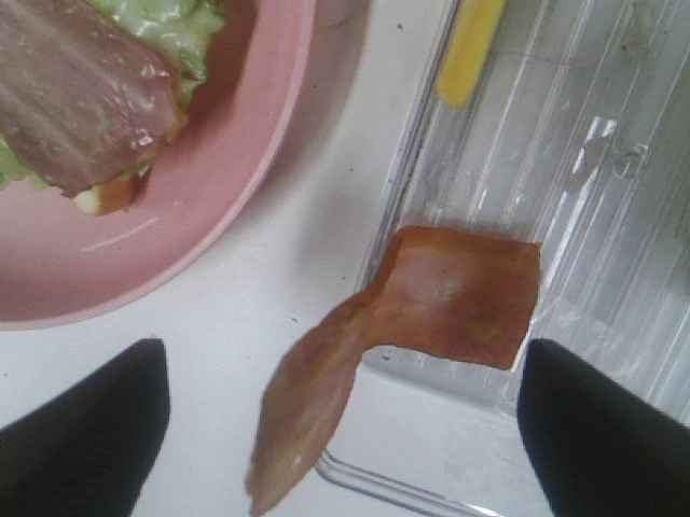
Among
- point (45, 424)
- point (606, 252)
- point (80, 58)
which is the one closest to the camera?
point (45, 424)

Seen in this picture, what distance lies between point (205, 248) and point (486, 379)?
4.13 inches

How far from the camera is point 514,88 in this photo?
0.164 metres

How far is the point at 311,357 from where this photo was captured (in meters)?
0.101

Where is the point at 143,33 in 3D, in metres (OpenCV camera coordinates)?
(-0.054, -0.055, 0.145)

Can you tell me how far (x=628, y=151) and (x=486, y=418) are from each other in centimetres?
10.0

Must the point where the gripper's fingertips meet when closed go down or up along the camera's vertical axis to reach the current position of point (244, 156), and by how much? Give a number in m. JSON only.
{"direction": "up", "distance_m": 0.055}

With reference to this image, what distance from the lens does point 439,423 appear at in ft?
0.630

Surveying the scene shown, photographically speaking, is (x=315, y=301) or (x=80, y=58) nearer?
(x=80, y=58)

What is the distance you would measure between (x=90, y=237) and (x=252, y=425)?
0.290ft

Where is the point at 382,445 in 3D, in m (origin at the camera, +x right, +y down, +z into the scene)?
(0.013, 0.075, 0.196)

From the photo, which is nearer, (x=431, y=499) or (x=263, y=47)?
(x=263, y=47)

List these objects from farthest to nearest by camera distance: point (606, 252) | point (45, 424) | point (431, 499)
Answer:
point (431, 499), point (606, 252), point (45, 424)

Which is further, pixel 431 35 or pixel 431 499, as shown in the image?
pixel 431 499

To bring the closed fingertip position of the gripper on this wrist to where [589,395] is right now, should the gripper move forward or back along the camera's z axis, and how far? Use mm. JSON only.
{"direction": "back", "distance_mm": 26}

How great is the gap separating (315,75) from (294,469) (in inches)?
4.49

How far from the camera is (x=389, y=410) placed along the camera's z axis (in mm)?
193

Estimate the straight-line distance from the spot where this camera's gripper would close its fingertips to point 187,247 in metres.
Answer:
0.068

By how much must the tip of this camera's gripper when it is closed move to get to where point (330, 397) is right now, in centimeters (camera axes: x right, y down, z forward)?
(-0.4, 0.3, -0.3)

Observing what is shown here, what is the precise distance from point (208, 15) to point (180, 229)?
0.064 metres

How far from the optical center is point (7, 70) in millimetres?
148

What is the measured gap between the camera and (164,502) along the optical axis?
211 mm

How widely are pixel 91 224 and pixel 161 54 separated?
67 millimetres

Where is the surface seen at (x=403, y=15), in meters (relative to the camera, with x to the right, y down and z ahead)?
(0.017, -0.067, 0.163)

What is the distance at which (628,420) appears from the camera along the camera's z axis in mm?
87

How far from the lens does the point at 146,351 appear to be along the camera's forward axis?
0.348 ft

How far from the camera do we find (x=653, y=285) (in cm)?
17.3
